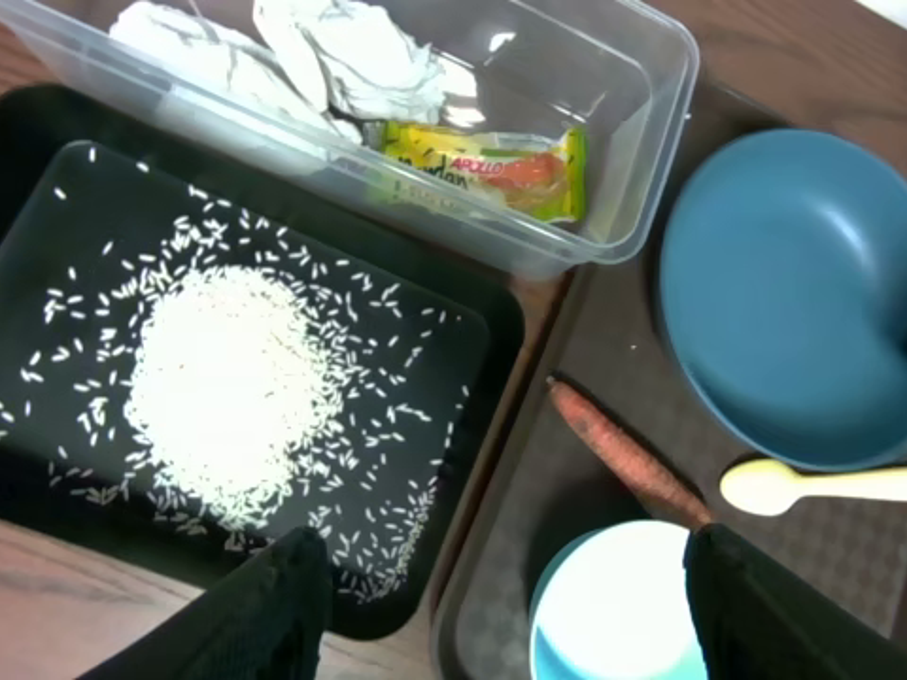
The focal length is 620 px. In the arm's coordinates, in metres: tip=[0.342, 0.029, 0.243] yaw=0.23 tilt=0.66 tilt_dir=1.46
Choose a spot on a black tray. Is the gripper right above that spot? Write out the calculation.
Black tray: at (0, 233)
Spot straight below the gripper: (386, 472)
Offset right in the picture ≈ -0.195 m
Offset up in the picture ≈ 0.115 m
Picture right, in the arm's axes = (cos(yaw), sin(yaw)) = (cos(0.23), sin(0.23)) = (0.974, 0.228)
Picture up, in the arm's axes = (-sin(yaw), cos(yaw)) = (-0.228, 0.974)
Move = offset right * picture right + offset up * picture up = -0.195 * (0.974, 0.228) + 0.115 * (-0.228, 0.974) = (-0.216, 0.068) m
Target = tip + move = (0.342, 0.029) + (-0.216, 0.068) = (0.126, 0.097) m
Length of the move = sqrt((-0.216)^2 + 0.068^2) = 0.226 m
Lined up (within 0.02 m)? 0.226 >= 0.02, so no
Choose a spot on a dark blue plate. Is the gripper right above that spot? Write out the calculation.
Dark blue plate: at (807, 272)
Spot straight below the gripper: (386, 472)
Offset right in the picture ≈ 0.269 m
Offset up in the picture ≈ 0.129 m
Picture right, in the arm's axes = (cos(yaw), sin(yaw)) = (cos(0.23), sin(0.23)) = (0.974, 0.228)
Picture up, in the arm's axes = (-sin(yaw), cos(yaw)) = (-0.228, 0.974)
Move = offset right * picture right + offset up * picture up = 0.269 * (0.974, 0.228) + 0.129 * (-0.228, 0.974) = (0.233, 0.187) m
Target = tip + move = (0.342, 0.029) + (0.233, 0.187) = (0.575, 0.216) m
Length of the move = sqrt(0.233^2 + 0.187^2) = 0.299 m
Lined up (within 0.02 m)? 0.299 >= 0.02, so no
